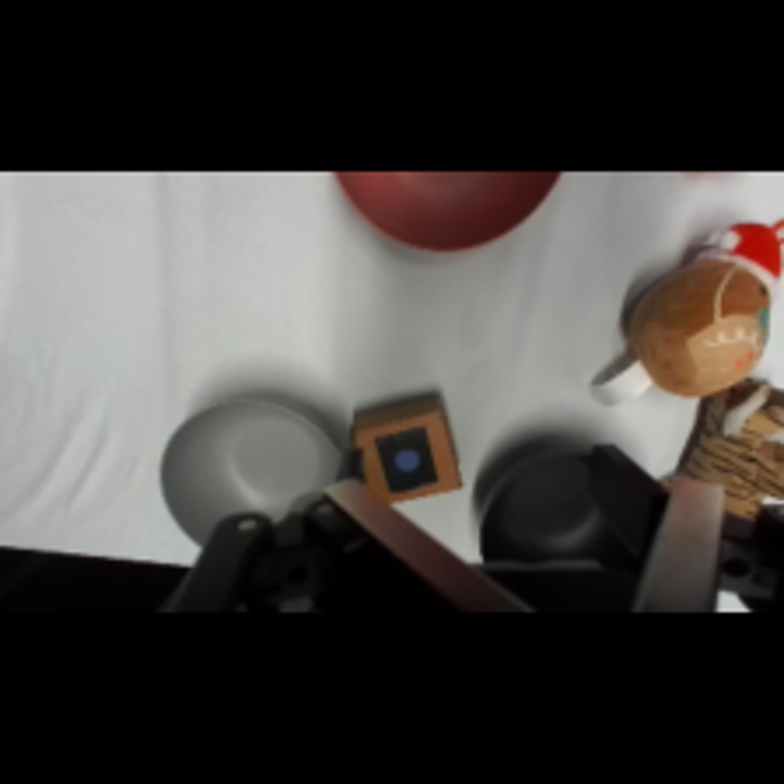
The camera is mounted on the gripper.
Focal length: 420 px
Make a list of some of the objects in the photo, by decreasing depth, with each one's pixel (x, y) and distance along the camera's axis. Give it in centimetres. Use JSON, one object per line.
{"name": "gray bowl", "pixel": [232, 456], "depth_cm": 43.2}
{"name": "brown cardboard box", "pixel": [428, 411], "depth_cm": 38.7}
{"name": "brown plush toy", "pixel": [736, 446], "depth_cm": 38.4}
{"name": "red bowl", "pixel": [435, 211], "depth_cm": 34.8}
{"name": "brown plush toy", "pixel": [701, 330], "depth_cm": 30.9}

